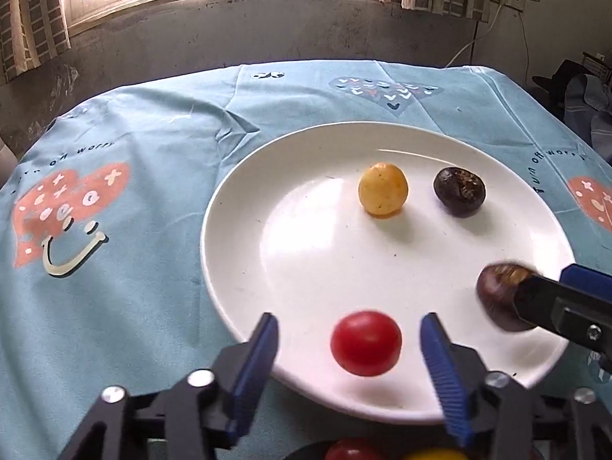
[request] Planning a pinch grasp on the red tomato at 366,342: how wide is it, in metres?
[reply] Just about 0.031 m.
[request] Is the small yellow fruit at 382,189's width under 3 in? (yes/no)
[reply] Yes.
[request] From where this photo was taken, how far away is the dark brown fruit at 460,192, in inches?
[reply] Approximately 9.0 in.
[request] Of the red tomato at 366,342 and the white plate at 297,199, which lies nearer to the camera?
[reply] Looks like the red tomato.
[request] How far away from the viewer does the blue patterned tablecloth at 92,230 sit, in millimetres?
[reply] About 191 mm.
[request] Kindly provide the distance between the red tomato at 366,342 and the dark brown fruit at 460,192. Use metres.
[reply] That's roughly 0.153 m.
